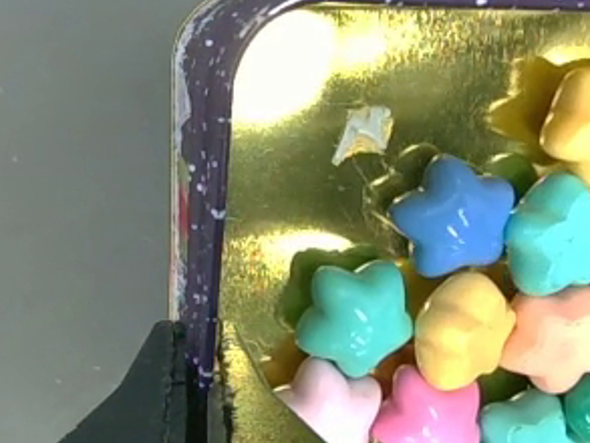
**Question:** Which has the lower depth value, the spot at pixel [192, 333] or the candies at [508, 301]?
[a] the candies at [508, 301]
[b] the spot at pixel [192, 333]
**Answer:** [b] the spot at pixel [192, 333]

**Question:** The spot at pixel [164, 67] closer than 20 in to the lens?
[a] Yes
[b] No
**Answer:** [a] Yes

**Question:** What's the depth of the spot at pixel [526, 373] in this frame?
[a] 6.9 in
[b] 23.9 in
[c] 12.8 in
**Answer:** [a] 6.9 in

